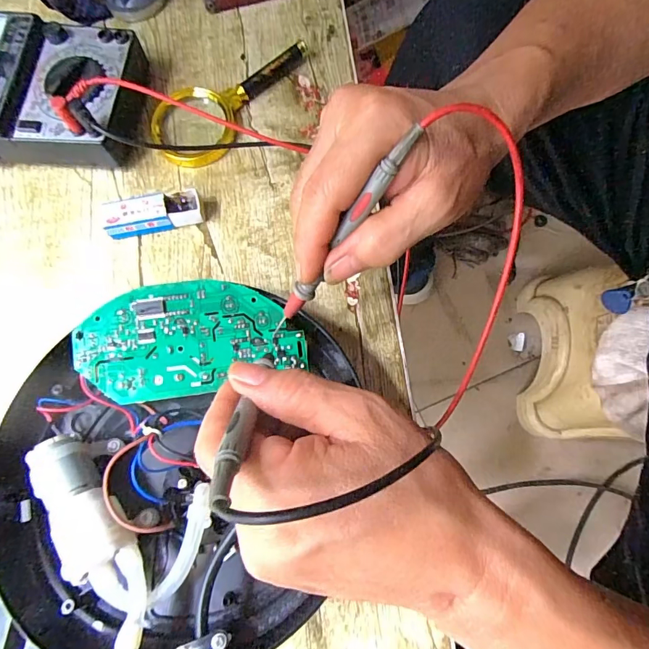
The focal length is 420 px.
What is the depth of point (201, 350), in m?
0.262
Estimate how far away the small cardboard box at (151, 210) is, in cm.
32.4
